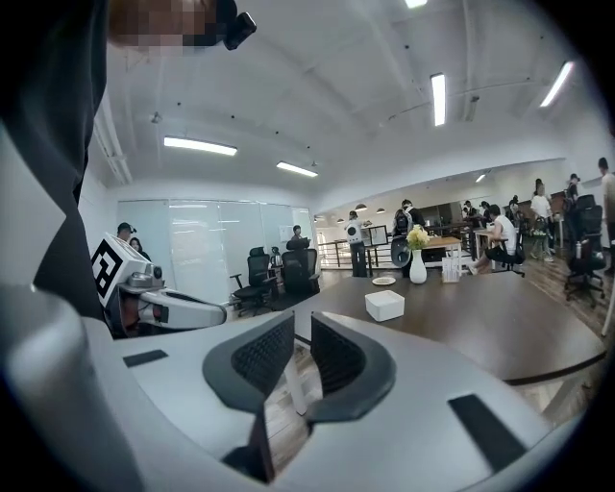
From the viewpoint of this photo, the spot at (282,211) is 14.2 feet away.
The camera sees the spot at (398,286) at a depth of 2.5 feet.
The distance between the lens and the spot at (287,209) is 14.8 feet.
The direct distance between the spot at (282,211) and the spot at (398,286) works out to 13.1 feet.
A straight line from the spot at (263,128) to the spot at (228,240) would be 8.6 feet long.
